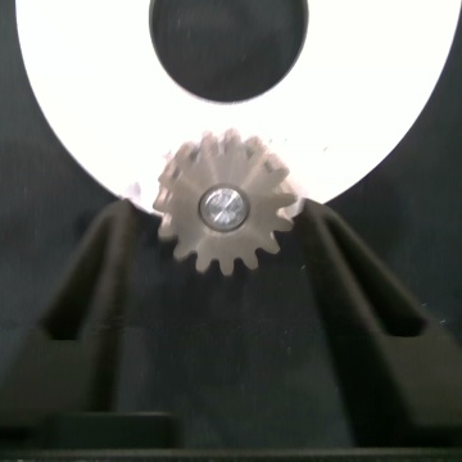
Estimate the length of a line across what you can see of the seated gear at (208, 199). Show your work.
Physical span ~ 3.5 cm
Endpoints: (160, 190), (285, 214)
Apparent span = sqrt((285 - 160)**2 + (214 - 190)**2) = 127 px
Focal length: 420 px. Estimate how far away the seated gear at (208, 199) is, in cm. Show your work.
Depth = focal length * physical span / apparent span = 420 * 3.5 / 127 = 11.6 cm
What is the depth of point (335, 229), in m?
0.105
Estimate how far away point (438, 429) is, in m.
0.062
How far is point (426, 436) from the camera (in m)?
0.062
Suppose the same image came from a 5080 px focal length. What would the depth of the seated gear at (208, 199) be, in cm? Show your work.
Depth = focal length * physical span / apparent span = 5080 * 3.5 / 127 = 140.0 cm
